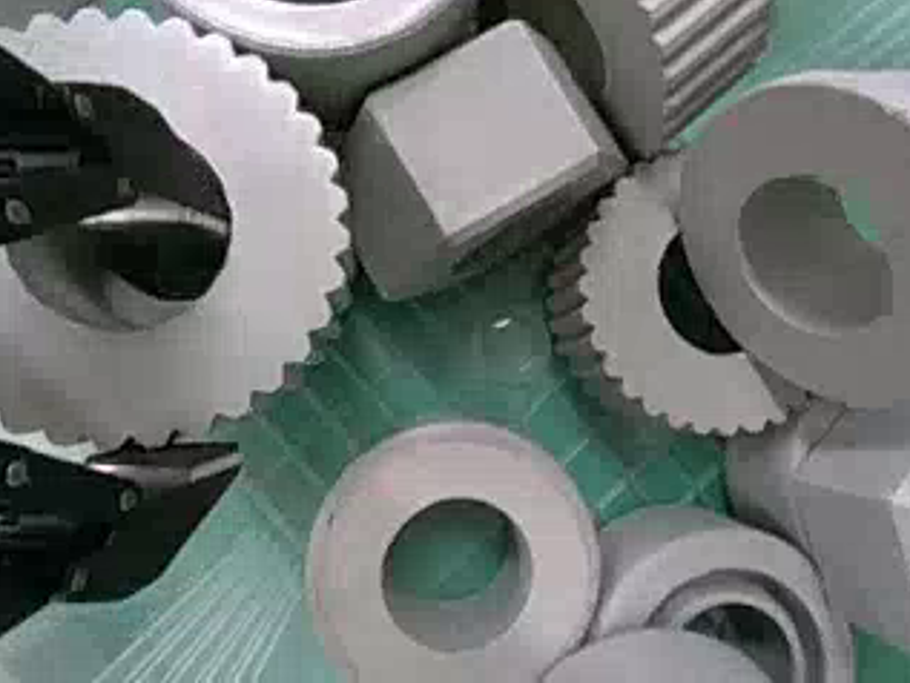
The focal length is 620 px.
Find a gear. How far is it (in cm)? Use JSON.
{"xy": [699, 388], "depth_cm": 21.8}
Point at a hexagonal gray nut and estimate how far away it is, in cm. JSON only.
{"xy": [480, 150], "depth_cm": 17.5}
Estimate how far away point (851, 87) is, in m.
0.143
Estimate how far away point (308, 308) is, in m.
0.144
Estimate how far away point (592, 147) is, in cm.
17.8
